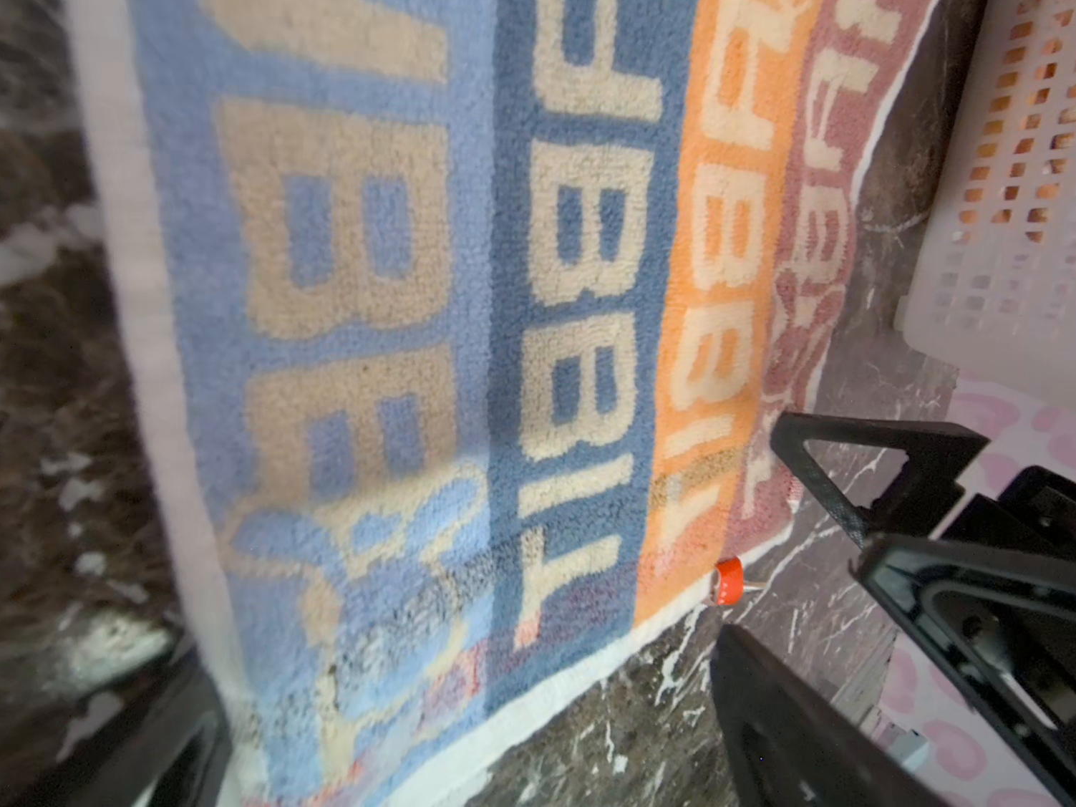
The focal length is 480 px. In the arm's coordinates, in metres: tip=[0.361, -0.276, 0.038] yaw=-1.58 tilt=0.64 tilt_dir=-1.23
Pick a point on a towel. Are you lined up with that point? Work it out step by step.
Towel: pixel (436, 282)
Spot straight below the gripper: (415, 593)
Offset right in the image ≈ 0.006 m
Offset up in the image ≈ 0.065 m
Image right, in the arm's axes = (cos(yaw), sin(yaw)) = (cos(-1.58), sin(-1.58)) = (-0.009, -1.000)
Image up, in the arm's axes = (-sin(yaw), cos(yaw)) = (1.000, -0.009)
Move = offset right × image right + offset up × image up = 0.006 × (-0.009, -1.000) + 0.065 × (1.000, -0.009) = (0.065, -0.007) m
Goal = tip + move = (0.361, -0.276) + (0.065, -0.007) = (0.426, -0.283) m
Distance to move = √(0.065² + (-0.007)²) = 0.065 m
Lined up (within 0.02 m)? 0.065 ≥ 0.02, so no
